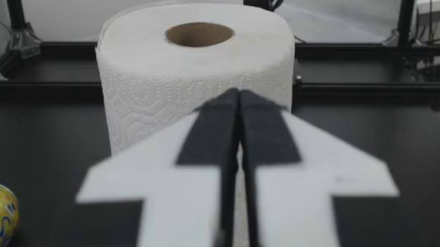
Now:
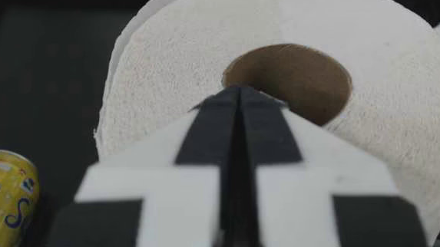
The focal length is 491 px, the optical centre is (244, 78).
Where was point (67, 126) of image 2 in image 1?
[41, 180]
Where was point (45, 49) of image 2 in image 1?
[24, 130]
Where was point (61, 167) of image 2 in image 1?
[35, 207]
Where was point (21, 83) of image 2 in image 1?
[3, 152]
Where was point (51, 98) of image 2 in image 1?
[28, 162]
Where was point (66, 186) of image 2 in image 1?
[39, 219]
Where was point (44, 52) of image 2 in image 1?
[23, 132]
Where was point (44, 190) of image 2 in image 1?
[20, 223]
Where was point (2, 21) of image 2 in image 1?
out of view
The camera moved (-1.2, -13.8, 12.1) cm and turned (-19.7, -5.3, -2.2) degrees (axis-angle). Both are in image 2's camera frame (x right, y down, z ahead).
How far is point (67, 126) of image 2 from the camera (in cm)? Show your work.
In image 1: (41, 180)
Lens distortion: small
Without the rotation = (41, 180) rotated by (19.7, 5.3, 2.2) degrees = (94, 2)
Disparity in y = 2 - 126 = -124 px
Pixels from centre = 2 - 78 = -76 px
Depth = (focal length * move down - pixels from centre * move ahead) / disparity = (491 * (-13.8) - (-76) * 12.1) / (-124) = (-6775.8 - (-919.6)) / (-124) = -5856.2 / (-124) = 47.2 cm
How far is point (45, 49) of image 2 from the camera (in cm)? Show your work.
In image 1: (24, 130)
Lens distortion: small
Without the rotation = (24, 130) rotated by (19.7, 5.3, 2.2) degrees = (73, -48)
Disparity in y = -48 - 49 = -97 px
Pixels from centre = -48 - 78 = -126 px
Depth = (focal length * move down - pixels from centre * move ahead) / disparity = (491 * (-13.8) - (-126) * 12.1) / (-97) = (-6775.8 - (-1524.6)) / (-97) = -5251.2 / (-97) = 54.1 cm
